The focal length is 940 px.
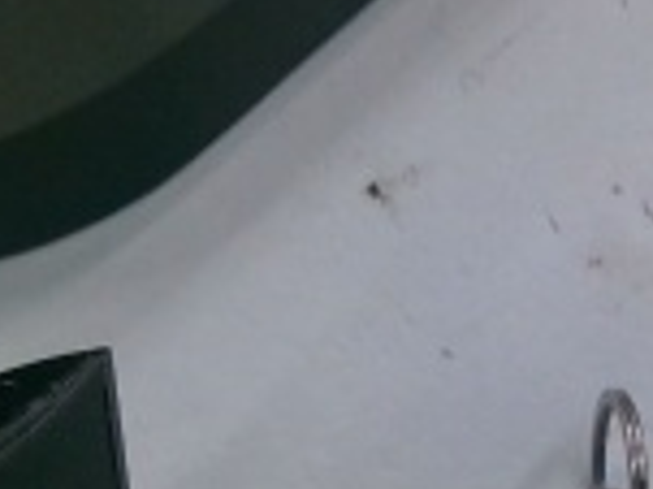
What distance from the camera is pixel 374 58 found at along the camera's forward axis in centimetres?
23.4

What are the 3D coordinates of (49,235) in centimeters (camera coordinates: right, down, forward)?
(-5.7, -0.1, 21.0)

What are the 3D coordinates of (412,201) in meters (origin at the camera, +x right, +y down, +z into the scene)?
(0.019, -0.009, 0.206)

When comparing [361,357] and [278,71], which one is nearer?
[361,357]

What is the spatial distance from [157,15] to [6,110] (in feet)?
0.144

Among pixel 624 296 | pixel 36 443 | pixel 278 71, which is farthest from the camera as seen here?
pixel 278 71

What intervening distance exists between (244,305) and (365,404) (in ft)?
0.113

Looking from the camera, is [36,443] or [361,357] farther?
[361,357]

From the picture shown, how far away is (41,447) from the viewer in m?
0.079

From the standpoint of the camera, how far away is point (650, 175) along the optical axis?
0.201m

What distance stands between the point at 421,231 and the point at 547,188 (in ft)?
0.097

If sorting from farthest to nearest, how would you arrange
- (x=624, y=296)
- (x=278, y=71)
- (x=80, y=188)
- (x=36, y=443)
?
(x=278, y=71), (x=80, y=188), (x=624, y=296), (x=36, y=443)

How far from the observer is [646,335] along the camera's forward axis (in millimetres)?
177

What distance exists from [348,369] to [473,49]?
0.093 m

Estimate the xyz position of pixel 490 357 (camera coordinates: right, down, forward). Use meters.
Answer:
(0.032, 0.022, 0.179)

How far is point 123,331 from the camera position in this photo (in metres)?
0.195

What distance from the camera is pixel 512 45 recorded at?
0.231 metres

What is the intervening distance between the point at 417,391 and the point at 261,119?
0.266 ft

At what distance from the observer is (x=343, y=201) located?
0.683ft

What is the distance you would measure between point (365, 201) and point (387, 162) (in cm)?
1.2

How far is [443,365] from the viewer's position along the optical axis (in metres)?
0.180

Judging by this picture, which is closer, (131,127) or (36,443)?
(36,443)

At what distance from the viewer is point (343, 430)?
0.174 metres
